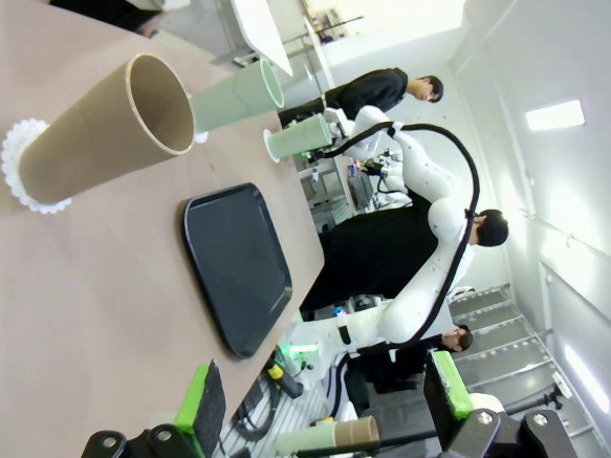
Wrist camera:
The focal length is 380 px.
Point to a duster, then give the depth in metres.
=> not in view
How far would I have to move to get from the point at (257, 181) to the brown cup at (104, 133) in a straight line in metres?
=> approximately 0.625 metres
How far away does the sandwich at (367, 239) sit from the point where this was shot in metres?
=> no sandwich in this image
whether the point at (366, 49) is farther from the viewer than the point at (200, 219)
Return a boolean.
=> true
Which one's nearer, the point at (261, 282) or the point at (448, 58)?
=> the point at (261, 282)
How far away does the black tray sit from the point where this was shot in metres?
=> approximately 0.654 metres
